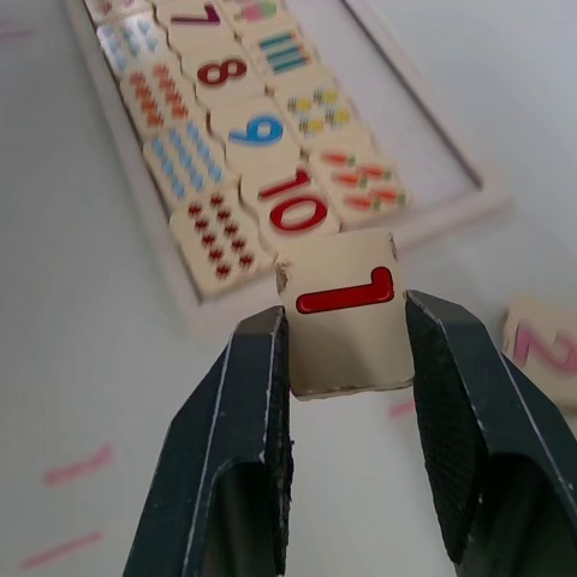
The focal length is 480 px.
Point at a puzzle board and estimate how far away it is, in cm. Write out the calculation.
Location: (313, 81)
Opposite edges: (126, 174), (400, 53)
Size in the image = √((400 - 126)² + (174 - 53)²) = 300 px
Actual size ≈ 13.0 cm
Distance = focal length · actual size / size in the image = 480 · 13.0 / 300 = 20.8 cm
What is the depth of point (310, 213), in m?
0.172
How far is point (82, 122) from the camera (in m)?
0.197
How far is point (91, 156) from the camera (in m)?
0.189
